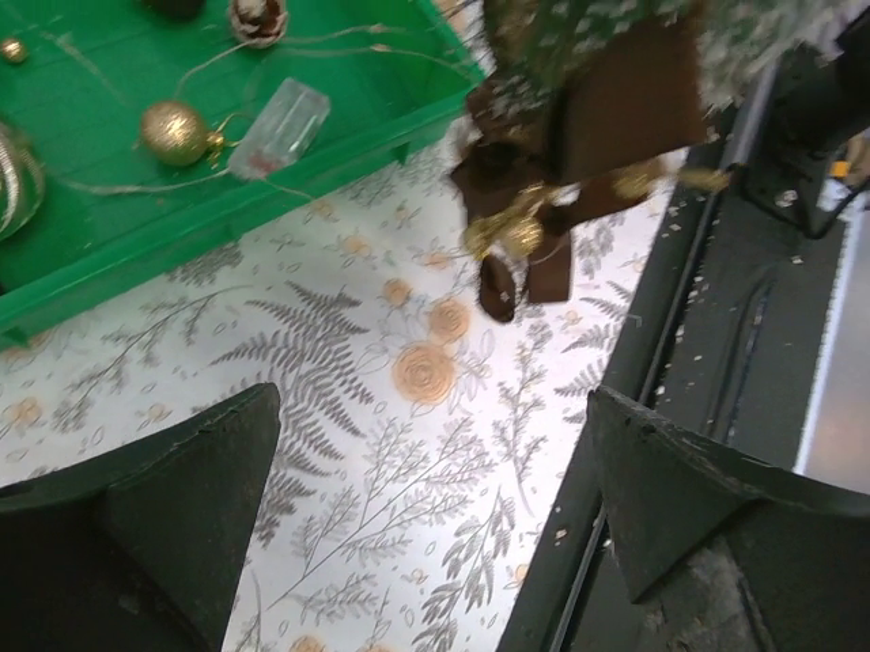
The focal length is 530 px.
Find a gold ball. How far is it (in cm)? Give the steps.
Pixel: (174, 132)
Opposite edges: (152, 153), (196, 113)
Size in the image = √((196 - 152)² + (153 - 113)²) = 59 px
Actual size ≈ 3.6 cm
Depth = focal length × actual size / size in the image = 530 × 3.6 / 59 = 32.3 cm
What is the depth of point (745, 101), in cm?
44.9
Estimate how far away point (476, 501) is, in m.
0.33
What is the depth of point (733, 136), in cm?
44.0
